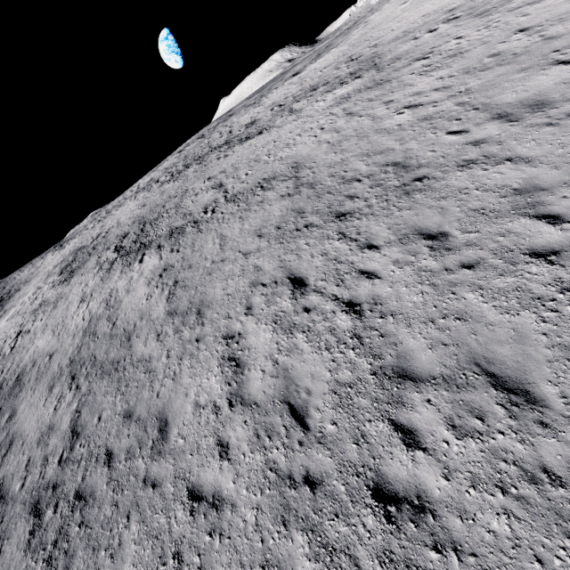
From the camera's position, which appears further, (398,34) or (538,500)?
(398,34)

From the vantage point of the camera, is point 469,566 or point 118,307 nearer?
point 469,566

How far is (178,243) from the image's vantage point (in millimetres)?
16938

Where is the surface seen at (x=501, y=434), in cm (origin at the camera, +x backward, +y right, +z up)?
(-462, 351, -242)

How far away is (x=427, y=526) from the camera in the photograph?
171 inches

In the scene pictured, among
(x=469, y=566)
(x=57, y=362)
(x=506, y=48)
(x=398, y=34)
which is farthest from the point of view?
(x=398, y=34)

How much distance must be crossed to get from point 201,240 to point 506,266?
1331cm

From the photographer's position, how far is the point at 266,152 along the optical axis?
1977 centimetres

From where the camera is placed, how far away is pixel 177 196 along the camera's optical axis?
83.8ft

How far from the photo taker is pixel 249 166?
64.5 ft

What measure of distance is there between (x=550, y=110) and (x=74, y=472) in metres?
17.8

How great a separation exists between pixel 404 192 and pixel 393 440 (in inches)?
297

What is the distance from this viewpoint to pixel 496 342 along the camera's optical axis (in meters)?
5.48

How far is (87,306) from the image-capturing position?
57.3ft

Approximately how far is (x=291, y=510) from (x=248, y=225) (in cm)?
1119

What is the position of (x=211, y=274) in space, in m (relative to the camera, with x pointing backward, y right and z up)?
(-12.41, -3.20, 0.45)

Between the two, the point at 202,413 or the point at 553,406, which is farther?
the point at 202,413

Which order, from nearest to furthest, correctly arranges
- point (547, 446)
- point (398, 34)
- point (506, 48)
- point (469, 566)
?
point (469, 566) < point (547, 446) < point (506, 48) < point (398, 34)

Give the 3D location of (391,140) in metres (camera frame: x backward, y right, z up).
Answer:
(-11.98, 4.48, 6.09)

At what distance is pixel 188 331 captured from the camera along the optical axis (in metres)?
10.5

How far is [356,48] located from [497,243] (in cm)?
2708

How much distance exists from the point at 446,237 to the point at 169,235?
54.1 ft

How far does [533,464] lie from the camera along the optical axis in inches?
167
